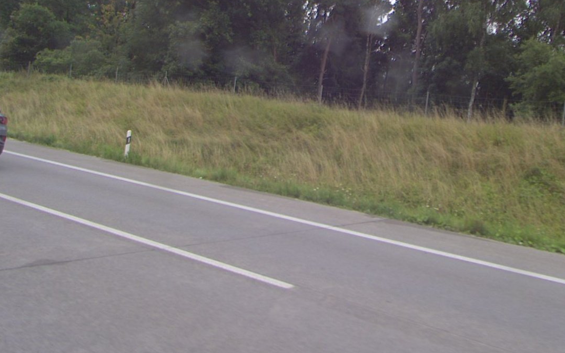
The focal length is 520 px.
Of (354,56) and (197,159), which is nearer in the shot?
(197,159)

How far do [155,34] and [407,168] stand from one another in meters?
26.4

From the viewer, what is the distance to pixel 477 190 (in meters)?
15.5

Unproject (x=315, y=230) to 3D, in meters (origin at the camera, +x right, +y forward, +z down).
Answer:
(0.58, 9.13, 0.90)

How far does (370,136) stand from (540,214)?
7.14 meters

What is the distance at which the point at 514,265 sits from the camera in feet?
26.8

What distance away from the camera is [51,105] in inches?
1212

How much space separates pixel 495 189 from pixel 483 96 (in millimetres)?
35076

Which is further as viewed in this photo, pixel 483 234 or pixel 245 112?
pixel 245 112

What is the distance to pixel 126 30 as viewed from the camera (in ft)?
133

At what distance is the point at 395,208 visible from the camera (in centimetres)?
1339

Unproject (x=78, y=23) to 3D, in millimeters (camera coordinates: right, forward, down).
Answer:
(-19631, 50969, -14254)

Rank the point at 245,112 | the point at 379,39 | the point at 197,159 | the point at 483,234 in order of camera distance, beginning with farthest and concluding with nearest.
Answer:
1. the point at 379,39
2. the point at 245,112
3. the point at 197,159
4. the point at 483,234

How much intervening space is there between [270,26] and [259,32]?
528 cm

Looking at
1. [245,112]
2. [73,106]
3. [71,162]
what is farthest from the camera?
[73,106]

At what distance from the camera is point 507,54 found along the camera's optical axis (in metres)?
43.2

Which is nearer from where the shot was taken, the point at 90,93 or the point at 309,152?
the point at 309,152

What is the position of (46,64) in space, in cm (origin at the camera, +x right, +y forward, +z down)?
(-1880, 4250, -862)

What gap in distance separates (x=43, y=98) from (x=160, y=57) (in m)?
8.99

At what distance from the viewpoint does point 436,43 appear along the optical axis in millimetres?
44860

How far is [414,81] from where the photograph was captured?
47.3 meters

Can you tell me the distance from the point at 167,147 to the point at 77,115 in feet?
26.0

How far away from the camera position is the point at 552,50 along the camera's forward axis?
27.6 m
